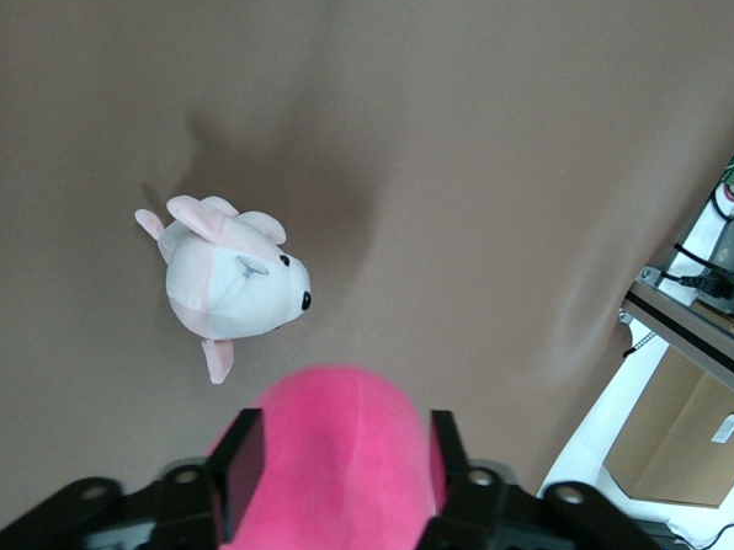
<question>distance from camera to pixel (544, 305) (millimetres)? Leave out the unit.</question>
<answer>576</answer>
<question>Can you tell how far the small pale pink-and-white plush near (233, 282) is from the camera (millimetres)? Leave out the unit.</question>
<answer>346</answer>
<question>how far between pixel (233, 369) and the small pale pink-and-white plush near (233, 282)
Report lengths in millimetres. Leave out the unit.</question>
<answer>242</answer>
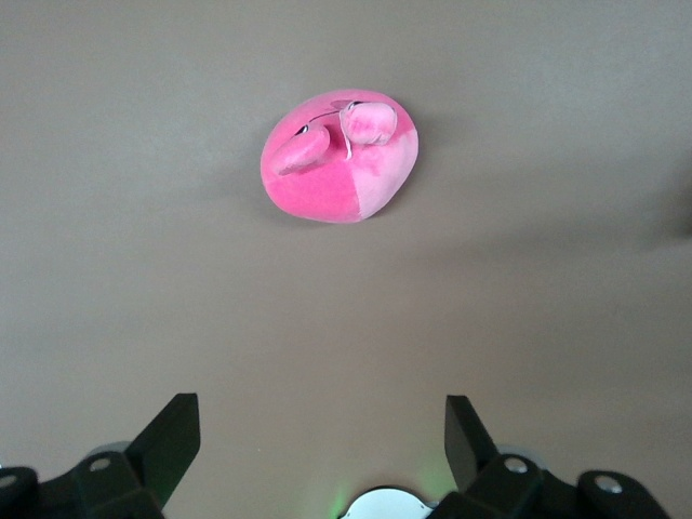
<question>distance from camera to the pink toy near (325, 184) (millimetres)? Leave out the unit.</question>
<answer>418</answer>
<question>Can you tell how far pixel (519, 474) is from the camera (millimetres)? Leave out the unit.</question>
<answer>101</answer>
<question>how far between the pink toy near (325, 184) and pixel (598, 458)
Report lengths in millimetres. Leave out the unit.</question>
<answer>580</answer>
